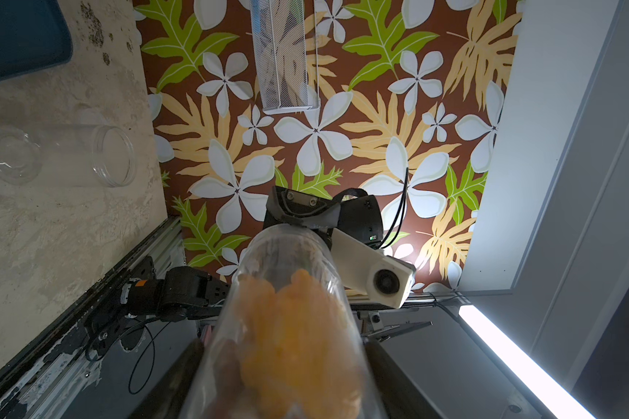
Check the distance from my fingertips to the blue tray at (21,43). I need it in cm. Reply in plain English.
Measured from the fingertips, the blue tray at (21,43) is 42.8 cm away.
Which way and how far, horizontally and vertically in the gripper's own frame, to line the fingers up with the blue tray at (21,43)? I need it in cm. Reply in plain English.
To center the blue tray at (21,43) on the tool axis, the gripper moves 30.2 cm to the left and 12.8 cm up.
